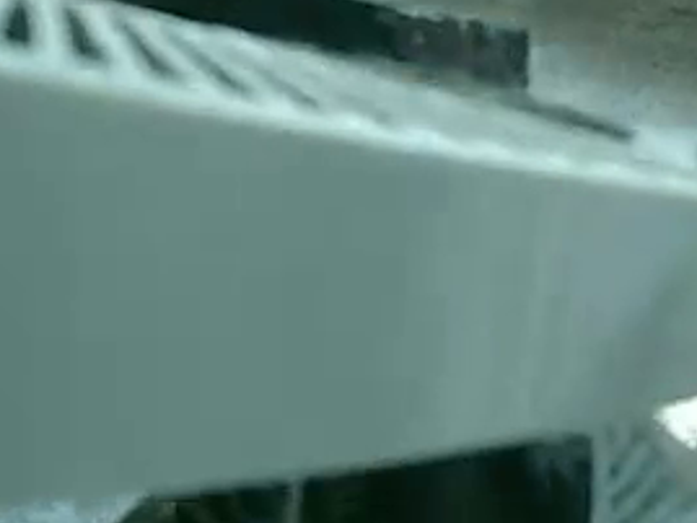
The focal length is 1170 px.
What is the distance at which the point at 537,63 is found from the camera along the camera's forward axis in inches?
17.38

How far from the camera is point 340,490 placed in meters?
0.115

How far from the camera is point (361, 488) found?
116 mm

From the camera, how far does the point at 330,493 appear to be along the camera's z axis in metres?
0.113

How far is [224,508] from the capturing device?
10.3cm

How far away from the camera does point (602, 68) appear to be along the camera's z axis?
439 millimetres

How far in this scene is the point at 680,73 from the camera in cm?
43.4

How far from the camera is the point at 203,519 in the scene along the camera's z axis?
10.1cm

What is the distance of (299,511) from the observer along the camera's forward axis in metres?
0.104
